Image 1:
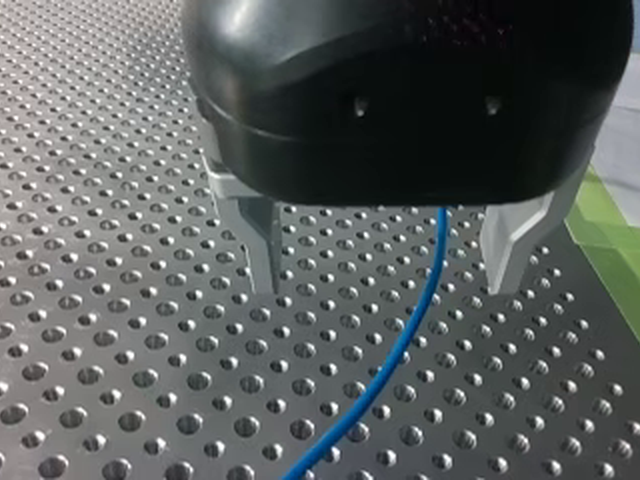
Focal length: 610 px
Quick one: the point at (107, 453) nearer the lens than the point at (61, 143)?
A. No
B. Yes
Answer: B
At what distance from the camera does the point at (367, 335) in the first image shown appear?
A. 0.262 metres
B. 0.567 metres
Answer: A
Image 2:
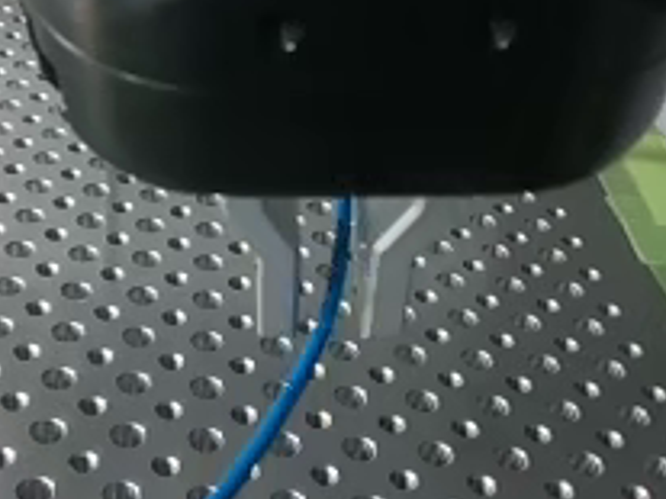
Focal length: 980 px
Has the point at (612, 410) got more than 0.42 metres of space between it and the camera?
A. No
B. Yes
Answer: A
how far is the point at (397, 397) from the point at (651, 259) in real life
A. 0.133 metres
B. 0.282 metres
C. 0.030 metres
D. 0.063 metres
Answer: A
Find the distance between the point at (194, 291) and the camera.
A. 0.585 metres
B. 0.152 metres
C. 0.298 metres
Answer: C
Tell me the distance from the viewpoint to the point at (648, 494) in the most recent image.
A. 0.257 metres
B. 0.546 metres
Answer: A
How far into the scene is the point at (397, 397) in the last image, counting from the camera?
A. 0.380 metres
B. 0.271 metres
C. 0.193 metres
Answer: B
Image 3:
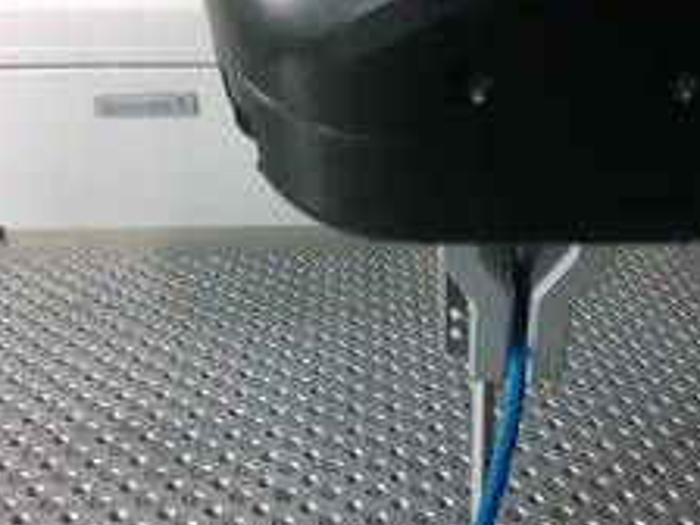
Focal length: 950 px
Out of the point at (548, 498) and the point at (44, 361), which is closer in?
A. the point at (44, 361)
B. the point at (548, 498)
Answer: B
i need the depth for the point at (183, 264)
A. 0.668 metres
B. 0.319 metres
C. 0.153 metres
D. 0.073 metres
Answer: A
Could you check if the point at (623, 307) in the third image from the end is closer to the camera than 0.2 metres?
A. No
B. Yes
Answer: A
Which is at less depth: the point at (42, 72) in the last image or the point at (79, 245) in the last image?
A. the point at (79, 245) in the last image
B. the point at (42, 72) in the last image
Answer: A
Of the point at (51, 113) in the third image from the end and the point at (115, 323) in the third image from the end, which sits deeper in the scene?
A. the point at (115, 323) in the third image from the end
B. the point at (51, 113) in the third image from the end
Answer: B
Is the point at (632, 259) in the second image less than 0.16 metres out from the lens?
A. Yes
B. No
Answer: B
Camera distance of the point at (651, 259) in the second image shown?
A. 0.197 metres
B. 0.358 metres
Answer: B
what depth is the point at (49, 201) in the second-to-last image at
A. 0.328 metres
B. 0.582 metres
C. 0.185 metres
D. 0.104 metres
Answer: A
